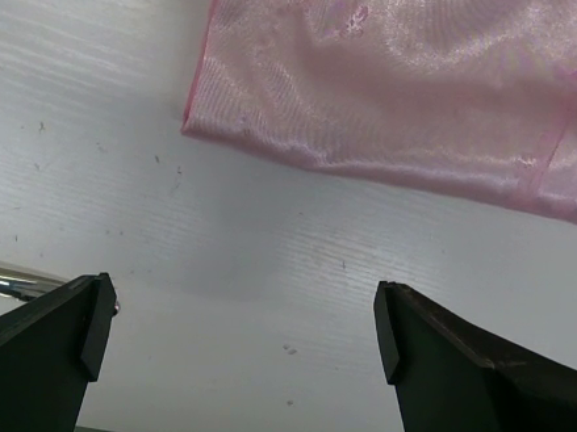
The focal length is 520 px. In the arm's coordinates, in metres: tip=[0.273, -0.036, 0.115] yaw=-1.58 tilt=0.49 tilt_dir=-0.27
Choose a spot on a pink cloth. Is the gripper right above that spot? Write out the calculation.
Pink cloth: at (435, 51)
Going straight down, the gripper lands at: (220, 181)
Gap right in the picture ≈ 0.094 m
Gap up in the picture ≈ 0.059 m
Picture right, in the arm's axes = (cos(yaw), sin(yaw)) = (cos(-1.58), sin(-1.58)) = (-0.009, -1.000)
Picture up, in the arm's axes = (-sin(yaw), cos(yaw)) = (1.000, -0.009)
Move = gap right · picture right + gap up · picture up = 0.094 · (-0.009, -1.000) + 0.059 · (1.000, -0.009) = (0.058, -0.095) m
New position = tip + move = (0.273, -0.036) + (0.058, -0.095) = (0.331, -0.131) m
Length of the move = √(0.058² + (-0.095)²) = 0.111 m
Lined up (within 0.02 m)? 0.111 ≥ 0.02, so no
